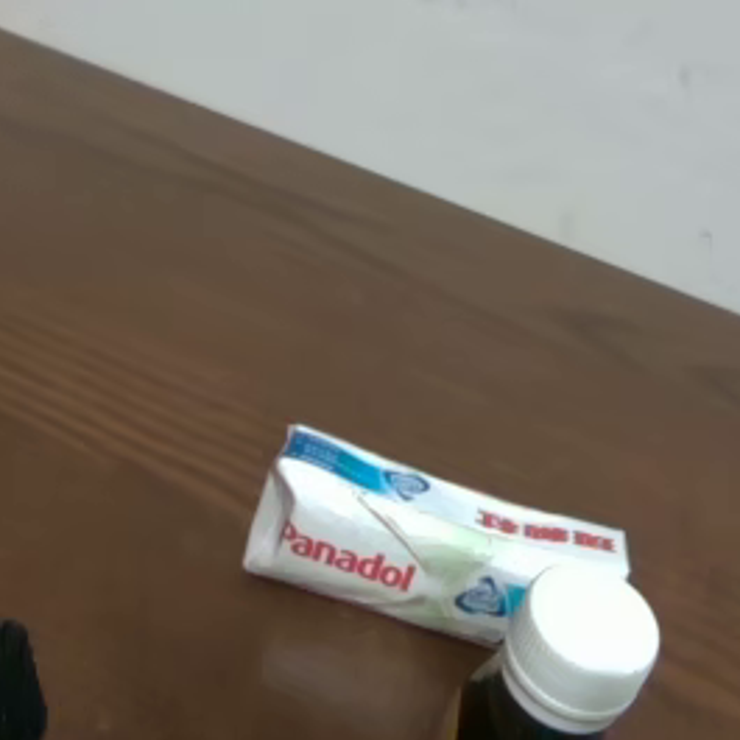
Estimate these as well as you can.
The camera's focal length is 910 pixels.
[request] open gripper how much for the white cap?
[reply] Looks like 28 mm.
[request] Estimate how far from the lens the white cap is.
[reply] It's roughly 183 mm from the lens.
